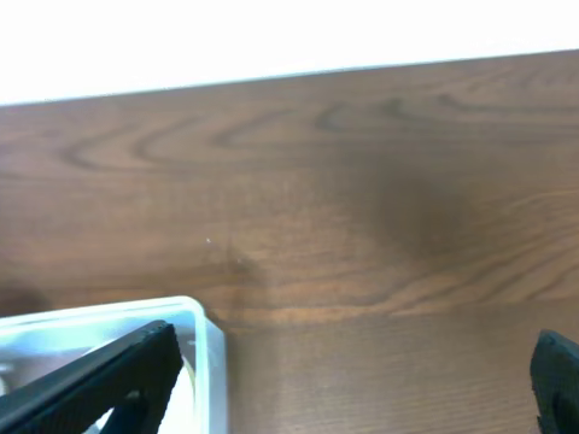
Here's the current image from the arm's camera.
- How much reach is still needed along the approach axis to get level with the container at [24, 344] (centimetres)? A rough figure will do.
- 21 centimetres.
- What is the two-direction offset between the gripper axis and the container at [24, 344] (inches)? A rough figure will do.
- 12 inches left; 7 inches down.
